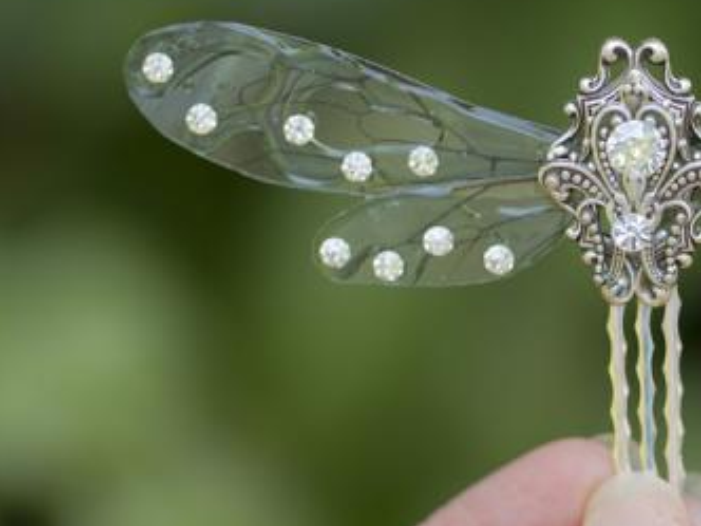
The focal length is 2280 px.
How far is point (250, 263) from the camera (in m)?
0.360
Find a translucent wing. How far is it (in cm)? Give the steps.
Pixel: (355, 148)
Endpoints: (131, 51), (554, 241)
Span in pixels = √((554 - 131)² + (241 - 51)²) = 464 px
Actual span ≈ 5.9 cm
Depth = focal length × actual span / span in pixels = 2280 × 5.9 / 464 = 29.0 cm
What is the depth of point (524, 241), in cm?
29.2
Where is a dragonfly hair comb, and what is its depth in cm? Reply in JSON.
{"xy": [651, 144], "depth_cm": 28.6}
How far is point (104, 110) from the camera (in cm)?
37.9
